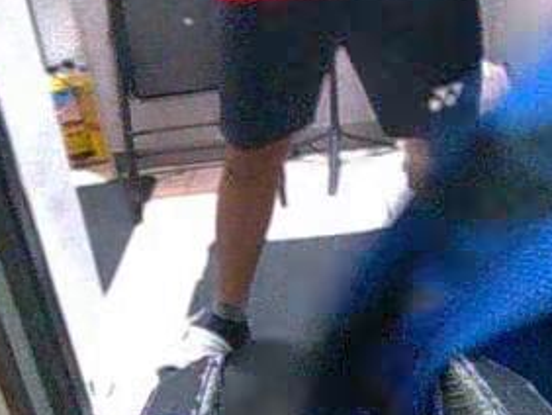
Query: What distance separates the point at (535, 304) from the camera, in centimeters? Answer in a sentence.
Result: The range from the camera to the point at (535, 304) is 10.2 centimetres.
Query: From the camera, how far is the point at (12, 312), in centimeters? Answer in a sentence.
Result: Along the camera's viewing axis, the point at (12, 312) is 104.7 centimetres out.
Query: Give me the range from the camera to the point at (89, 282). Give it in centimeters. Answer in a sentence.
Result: The point at (89, 282) lies at roughly 124.8 centimetres from the camera.
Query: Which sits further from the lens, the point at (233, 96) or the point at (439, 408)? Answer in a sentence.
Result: Between the point at (439, 408) and the point at (233, 96), the greater distance from the camera belongs to the point at (233, 96).
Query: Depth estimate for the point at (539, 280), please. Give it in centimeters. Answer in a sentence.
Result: From the lens, the point at (539, 280) is about 10.2 centimetres away.
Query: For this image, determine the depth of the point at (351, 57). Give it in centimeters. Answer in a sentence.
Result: The camera sees the point at (351, 57) at a depth of 121.5 centimetres.
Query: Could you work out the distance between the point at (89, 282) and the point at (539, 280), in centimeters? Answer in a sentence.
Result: The point at (539, 280) lies at a distance from the point at (89, 282) of about 119.8 centimetres.
